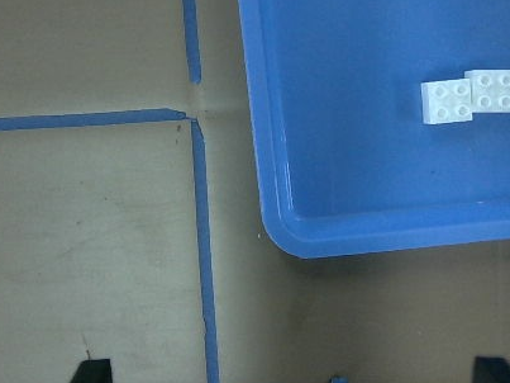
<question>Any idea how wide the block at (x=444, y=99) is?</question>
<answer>The real width of the block at (x=444, y=99) is roughly 3.5 centimetres.</answer>
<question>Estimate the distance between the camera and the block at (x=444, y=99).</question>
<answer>The depth at the block at (x=444, y=99) is 44.5 centimetres.</answer>
